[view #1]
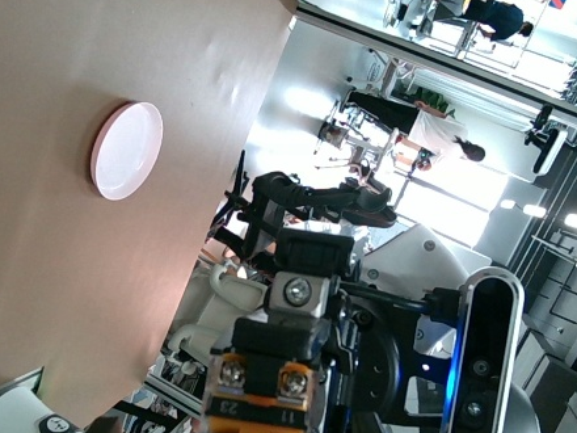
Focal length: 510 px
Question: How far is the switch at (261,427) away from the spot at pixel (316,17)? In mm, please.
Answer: approx. 1287 mm

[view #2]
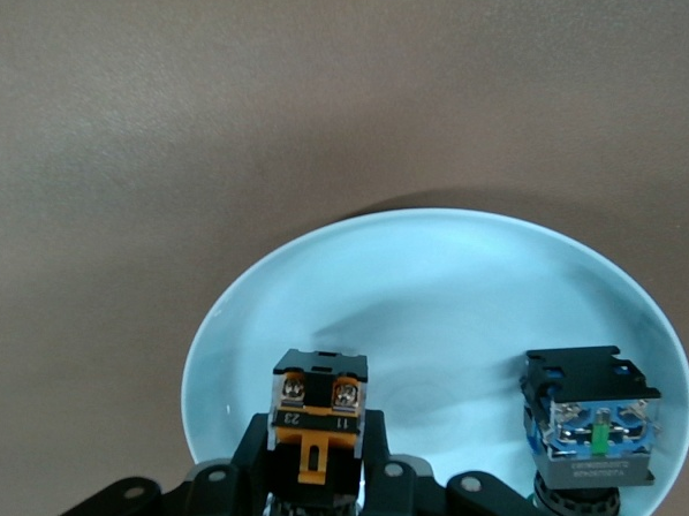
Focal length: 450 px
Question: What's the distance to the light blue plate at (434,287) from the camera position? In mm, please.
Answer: approx. 154 mm

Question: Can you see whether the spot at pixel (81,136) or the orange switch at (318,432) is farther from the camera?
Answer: the spot at pixel (81,136)

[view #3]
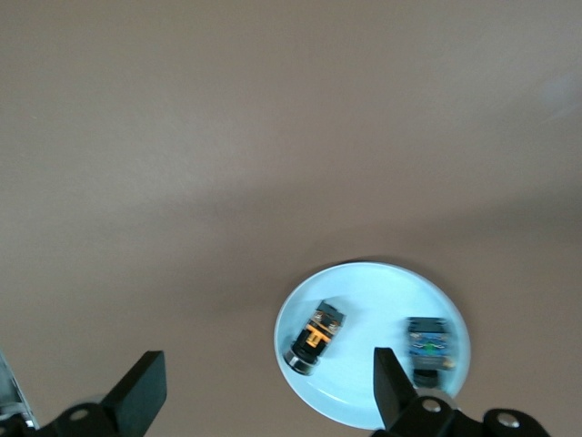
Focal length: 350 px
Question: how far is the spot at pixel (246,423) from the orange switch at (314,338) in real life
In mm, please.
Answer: approx. 180 mm

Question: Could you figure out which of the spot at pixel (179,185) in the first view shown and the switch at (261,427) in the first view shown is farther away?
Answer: the spot at pixel (179,185) in the first view shown

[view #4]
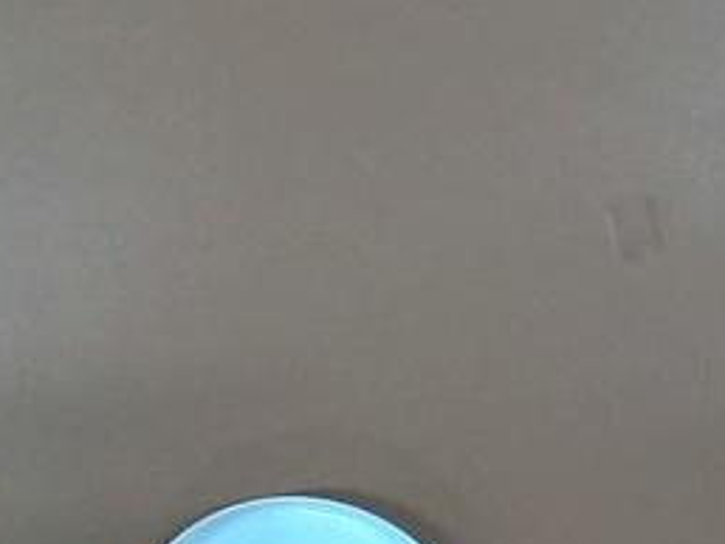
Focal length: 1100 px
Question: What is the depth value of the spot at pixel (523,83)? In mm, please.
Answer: approx. 528 mm

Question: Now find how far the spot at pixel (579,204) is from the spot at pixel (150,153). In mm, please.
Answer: approx. 212 mm

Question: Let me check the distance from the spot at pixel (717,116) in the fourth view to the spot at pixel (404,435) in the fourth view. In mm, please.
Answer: approx. 215 mm

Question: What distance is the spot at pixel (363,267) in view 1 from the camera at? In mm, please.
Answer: approx. 220 mm

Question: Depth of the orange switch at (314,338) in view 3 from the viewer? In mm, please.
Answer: approx. 327 mm

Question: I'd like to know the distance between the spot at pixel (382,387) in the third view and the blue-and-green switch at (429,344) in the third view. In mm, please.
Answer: approx. 212 mm

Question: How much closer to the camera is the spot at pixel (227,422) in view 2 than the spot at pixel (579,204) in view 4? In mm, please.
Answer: 346 mm

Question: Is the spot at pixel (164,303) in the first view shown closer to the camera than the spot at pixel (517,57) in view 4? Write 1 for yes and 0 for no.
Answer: 0

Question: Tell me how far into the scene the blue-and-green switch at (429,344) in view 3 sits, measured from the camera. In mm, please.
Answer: approx. 318 mm

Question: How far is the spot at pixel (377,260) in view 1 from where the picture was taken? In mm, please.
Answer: approx. 222 mm

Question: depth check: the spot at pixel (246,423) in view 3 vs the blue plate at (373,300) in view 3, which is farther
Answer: the spot at pixel (246,423) in view 3

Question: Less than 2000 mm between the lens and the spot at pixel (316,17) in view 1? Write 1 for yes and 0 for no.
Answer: 1

